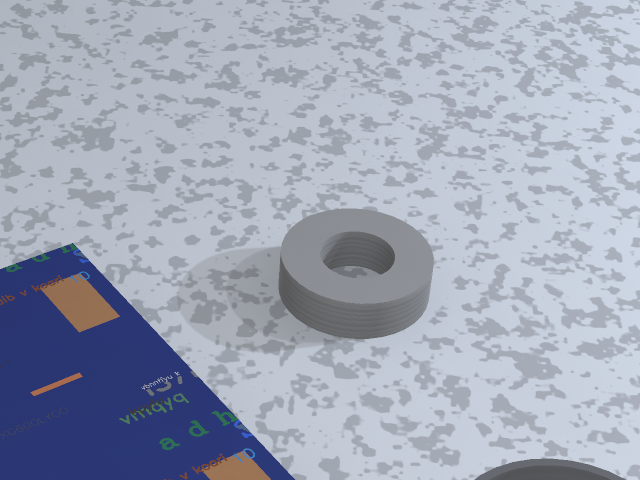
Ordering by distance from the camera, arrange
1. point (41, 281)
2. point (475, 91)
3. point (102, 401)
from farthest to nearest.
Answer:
1. point (475, 91)
2. point (41, 281)
3. point (102, 401)

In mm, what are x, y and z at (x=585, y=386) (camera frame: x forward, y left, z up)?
(714, -108, -60)

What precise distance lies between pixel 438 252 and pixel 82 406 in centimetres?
19.2

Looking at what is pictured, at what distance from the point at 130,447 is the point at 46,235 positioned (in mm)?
154

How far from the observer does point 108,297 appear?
0.712 metres

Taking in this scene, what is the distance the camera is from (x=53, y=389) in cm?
66.7

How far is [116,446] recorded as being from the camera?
2.118 ft

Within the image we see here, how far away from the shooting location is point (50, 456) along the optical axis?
2.097 feet

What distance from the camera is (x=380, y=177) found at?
32.28 inches

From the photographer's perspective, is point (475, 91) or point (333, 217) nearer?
point (333, 217)

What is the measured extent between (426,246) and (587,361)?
0.084 m

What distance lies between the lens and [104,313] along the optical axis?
70.4 cm

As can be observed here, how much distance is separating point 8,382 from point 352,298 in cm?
14.4

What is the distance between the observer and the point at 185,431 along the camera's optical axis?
65.4cm

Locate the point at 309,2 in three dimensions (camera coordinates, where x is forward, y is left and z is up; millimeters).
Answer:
(943, 6, 127)

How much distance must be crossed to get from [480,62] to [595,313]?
201mm

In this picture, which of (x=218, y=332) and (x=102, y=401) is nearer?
(x=102, y=401)

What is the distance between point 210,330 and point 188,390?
5.8 centimetres

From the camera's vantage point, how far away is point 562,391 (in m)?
0.711

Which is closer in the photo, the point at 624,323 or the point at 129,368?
the point at 129,368

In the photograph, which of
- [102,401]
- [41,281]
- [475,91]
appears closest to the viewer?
[102,401]

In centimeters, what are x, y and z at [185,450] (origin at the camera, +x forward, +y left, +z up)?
(64.6, 4.9, -7.7)

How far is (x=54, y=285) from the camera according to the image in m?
0.716
